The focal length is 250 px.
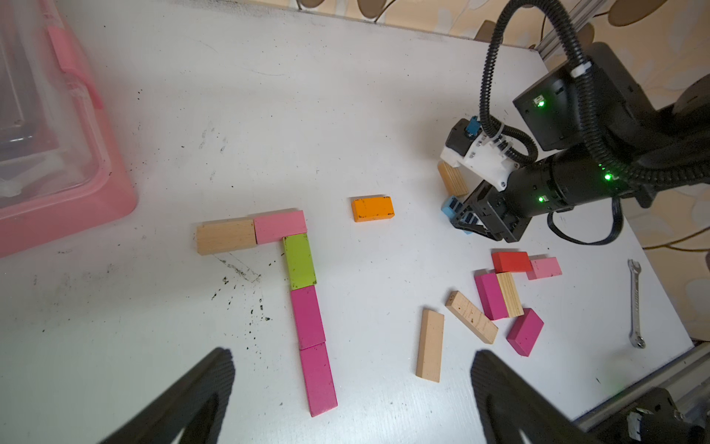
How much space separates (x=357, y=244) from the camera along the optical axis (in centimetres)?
33.6

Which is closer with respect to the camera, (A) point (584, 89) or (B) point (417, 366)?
(A) point (584, 89)

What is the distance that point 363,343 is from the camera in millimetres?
296

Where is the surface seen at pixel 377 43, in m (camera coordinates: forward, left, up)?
(0.484, -0.045, 0.325)

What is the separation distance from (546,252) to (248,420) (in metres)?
0.50

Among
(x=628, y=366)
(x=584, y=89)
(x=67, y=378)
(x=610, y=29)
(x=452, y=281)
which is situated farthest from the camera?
(x=610, y=29)

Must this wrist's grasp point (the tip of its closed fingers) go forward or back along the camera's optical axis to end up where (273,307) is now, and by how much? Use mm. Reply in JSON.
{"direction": "forward", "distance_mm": 187}

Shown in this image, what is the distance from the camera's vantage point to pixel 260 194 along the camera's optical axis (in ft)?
1.05

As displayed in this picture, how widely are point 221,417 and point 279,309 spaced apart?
20.1cm

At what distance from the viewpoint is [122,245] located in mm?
261

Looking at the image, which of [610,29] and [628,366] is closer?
[628,366]

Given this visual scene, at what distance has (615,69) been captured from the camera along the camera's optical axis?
0.20m

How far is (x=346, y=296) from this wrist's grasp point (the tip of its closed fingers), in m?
0.22

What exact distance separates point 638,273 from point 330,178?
61.6cm

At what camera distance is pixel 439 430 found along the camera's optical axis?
28.9 cm

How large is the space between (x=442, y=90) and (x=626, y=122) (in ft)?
1.12

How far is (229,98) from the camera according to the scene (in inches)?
13.89

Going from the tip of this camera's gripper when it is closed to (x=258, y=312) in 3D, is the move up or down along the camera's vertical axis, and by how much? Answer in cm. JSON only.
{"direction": "down", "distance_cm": 4.5}

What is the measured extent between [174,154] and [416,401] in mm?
406

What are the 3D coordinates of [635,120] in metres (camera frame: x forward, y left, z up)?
(0.197, -0.224, 0.075)

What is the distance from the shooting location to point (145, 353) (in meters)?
0.24

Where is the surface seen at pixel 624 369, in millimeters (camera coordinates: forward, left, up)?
(397, -436, -223)

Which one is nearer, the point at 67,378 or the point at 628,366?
the point at 67,378

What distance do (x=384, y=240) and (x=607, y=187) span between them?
0.762 ft

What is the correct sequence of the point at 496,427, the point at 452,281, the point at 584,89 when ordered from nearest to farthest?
the point at 496,427
the point at 584,89
the point at 452,281

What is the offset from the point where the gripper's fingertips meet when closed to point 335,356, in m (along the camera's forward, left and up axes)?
(0.188, 0.022, -0.094)

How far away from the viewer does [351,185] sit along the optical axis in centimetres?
36.2
